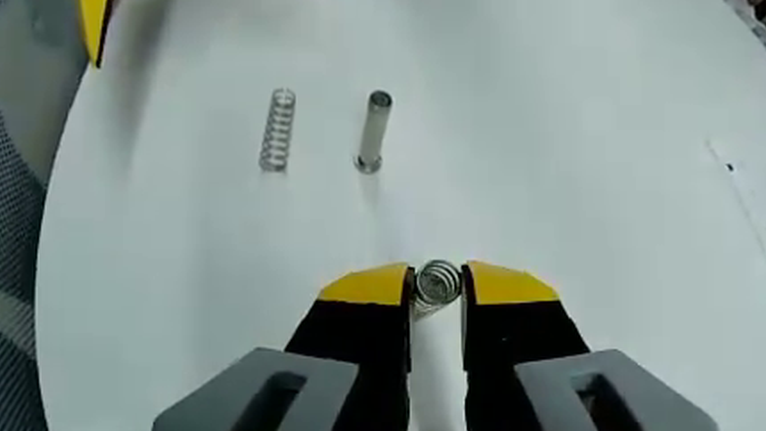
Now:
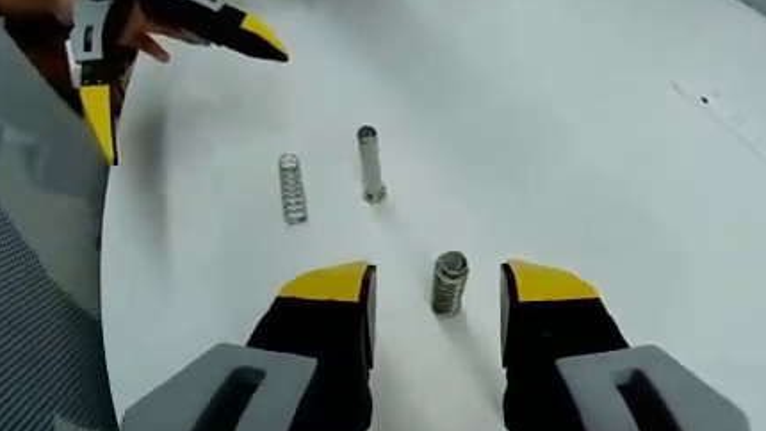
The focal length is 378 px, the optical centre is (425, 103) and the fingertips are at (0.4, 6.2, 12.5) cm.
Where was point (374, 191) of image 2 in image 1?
[369, 160]
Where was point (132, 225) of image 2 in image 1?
[102, 112]
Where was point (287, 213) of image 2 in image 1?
[266, 156]
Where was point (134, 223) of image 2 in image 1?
[105, 111]
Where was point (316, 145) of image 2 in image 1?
[320, 87]
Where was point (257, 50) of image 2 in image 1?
out of view
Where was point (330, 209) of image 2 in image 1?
[314, 165]
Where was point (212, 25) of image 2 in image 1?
out of view
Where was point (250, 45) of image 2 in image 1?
out of view
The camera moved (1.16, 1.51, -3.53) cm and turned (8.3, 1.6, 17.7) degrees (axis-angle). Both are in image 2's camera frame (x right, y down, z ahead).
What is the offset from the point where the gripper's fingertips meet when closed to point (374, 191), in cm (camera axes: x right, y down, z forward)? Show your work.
In image 1: (369, 160)
Lens distortion: small
With the camera's turn undone = (369, 160) rotated by (-8.3, -1.6, -17.7) degrees = (386, 234)
Parallax in y = 234 - 191 = 43 px
Pixels from centre = 234 - 103 = 131 px
Depth = (focal length · move down - pixels from centre · move ahead) / parallax = (378 · 1.51 - 131 · (-3.53)) / 43 = (570.78 - (-462.43)) / 43 = 1033.21 / 43 = 24.0 cm
Right of the camera ≈ -3.3 cm
Down from the camera ≈ 5.8 cm
From the fingertips = (right, down, depth) - fingertips = (-3.3, 5.8, 24.0) - (0.4, 6.2, 12.5) = (-3.7, -0.4, 11.5) cm
Between the fingers? no
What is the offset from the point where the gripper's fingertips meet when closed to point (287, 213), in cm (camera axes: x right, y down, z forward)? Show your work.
In image 1: (266, 156)
Lens distortion: small
With the camera's turn undone = (266, 156) rotated by (-8.3, -1.6, -17.7) degrees = (280, 264)
Parallax in y = 264 - 213 = 51 px
Pixels from centre = 264 - 103 = 161 px
Depth = (focal length · move down - pixels from centre · move ahead) / parallax = (378 · 1.51 - 161 · (-3.53)) / 51 = (570.78 - (-568.33)) / 51 = 1139.11 / 51 = 22.3 cm
Right of the camera ≈ -8.8 cm
Down from the camera ≈ 7.1 cm
From the fingertips = (right, down, depth) - fingertips = (-8.8, 7.1, 22.3) - (0.4, 6.2, 12.5) = (-9.2, 0.9, 9.8) cm
Between the fingers? no
